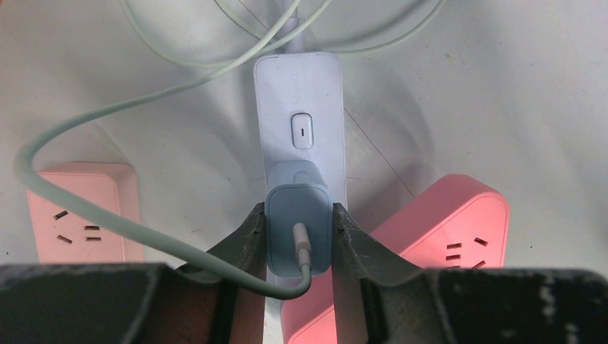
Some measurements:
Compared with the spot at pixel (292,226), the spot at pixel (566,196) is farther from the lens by three inches.
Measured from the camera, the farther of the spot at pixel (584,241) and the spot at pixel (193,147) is the spot at pixel (584,241).
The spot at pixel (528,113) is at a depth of seven inches.
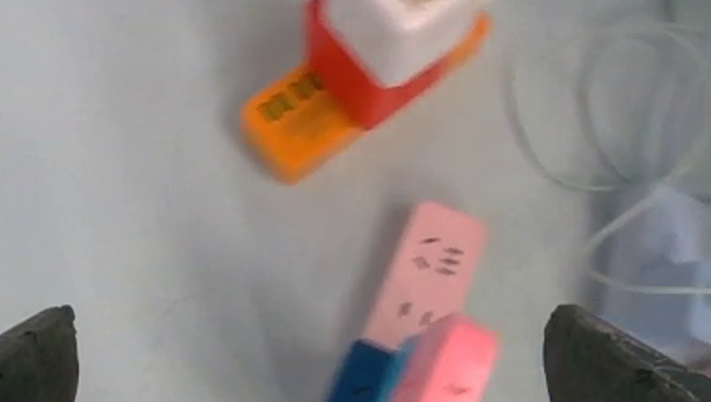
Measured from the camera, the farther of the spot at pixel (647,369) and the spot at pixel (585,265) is the spot at pixel (585,265).
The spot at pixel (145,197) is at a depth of eighteen inches.
